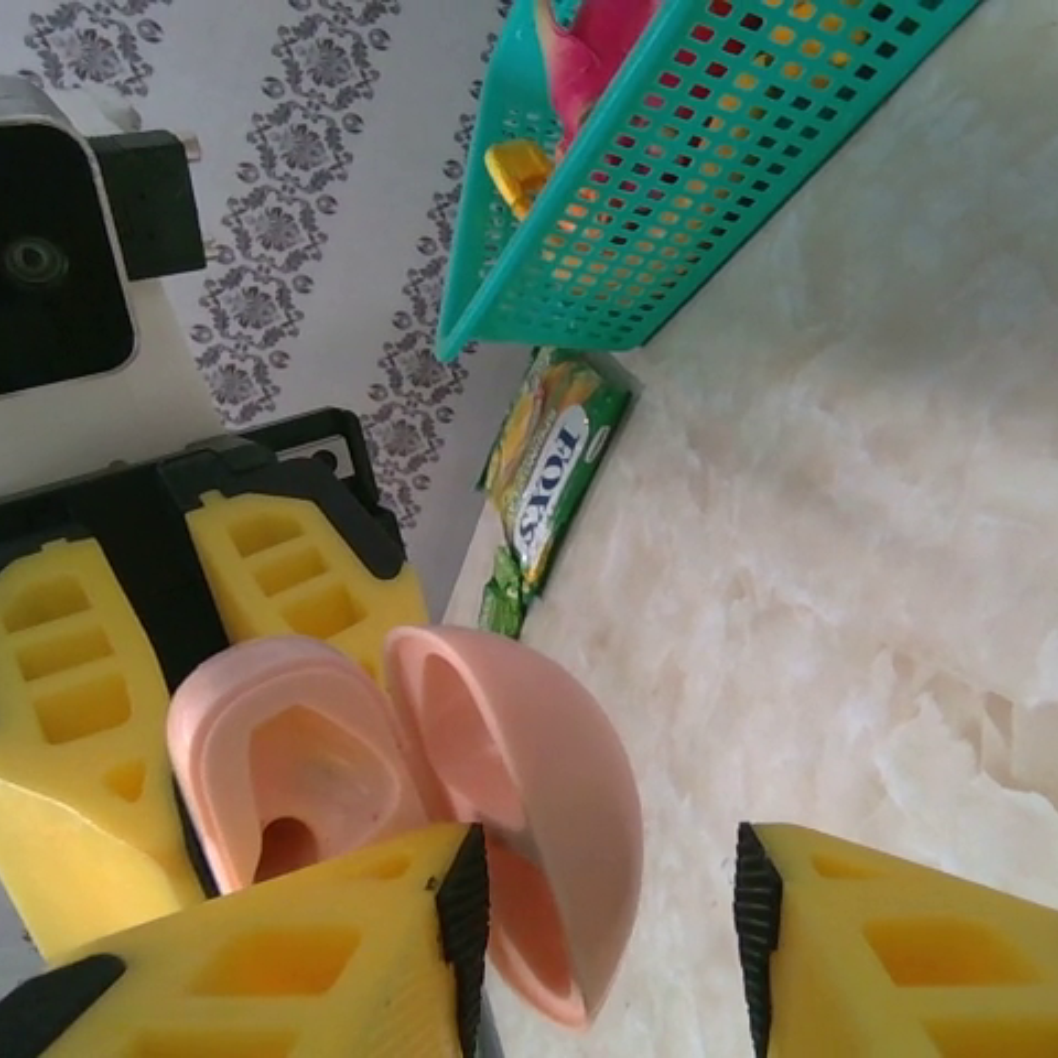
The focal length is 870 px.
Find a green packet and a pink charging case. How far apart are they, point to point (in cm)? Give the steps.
Green packet: pixel (567, 413), depth ≈ 50.4 cm
Pink charging case: pixel (303, 765), depth ≈ 8.9 cm
Difference across the image ≈ 9.6 cm
Depth difference = 50.4 − 8.9 = 41.5 cm
Total distance = √(difference across the image² + depth difference²) = √(9.6² + 41.5²) = 42.6 cm
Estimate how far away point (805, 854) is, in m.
0.08
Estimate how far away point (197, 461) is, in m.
0.15
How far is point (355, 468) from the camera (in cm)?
18.4
